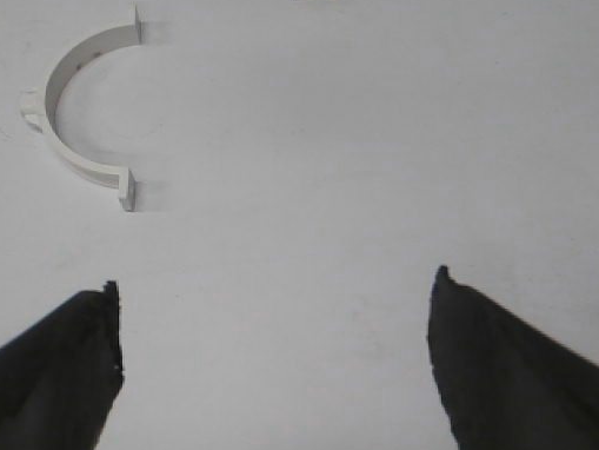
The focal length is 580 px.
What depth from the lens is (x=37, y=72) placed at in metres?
0.392

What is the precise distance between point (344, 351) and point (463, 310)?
230 mm

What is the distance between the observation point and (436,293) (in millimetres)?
123

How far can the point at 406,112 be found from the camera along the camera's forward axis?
1.296 feet

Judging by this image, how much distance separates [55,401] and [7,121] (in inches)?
13.40

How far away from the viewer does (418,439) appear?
31.7 cm

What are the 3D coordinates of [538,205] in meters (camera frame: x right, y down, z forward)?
(0.149, -0.013, 0.372)

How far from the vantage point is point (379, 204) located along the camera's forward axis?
368 millimetres

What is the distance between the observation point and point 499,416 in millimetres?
94

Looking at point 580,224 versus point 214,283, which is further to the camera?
point 580,224

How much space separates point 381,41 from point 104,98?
0.662 ft

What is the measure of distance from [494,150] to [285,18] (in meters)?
0.177

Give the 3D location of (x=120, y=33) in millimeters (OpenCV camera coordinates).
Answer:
(-126, -135, 396)

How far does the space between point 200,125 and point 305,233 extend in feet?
0.341

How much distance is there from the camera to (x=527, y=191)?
1.232 feet

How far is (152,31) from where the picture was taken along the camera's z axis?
0.412m

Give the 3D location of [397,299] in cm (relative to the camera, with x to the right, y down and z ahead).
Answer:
(5.7, 4.4, 34.5)

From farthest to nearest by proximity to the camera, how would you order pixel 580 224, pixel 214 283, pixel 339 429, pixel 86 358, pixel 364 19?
pixel 364 19, pixel 580 224, pixel 214 283, pixel 339 429, pixel 86 358

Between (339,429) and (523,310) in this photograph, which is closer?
(339,429)

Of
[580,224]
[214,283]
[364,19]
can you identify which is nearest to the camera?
[214,283]

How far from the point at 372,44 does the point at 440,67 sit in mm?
51

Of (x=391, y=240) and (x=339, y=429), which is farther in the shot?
(x=391, y=240)

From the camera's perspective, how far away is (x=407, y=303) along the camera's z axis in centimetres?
34.5
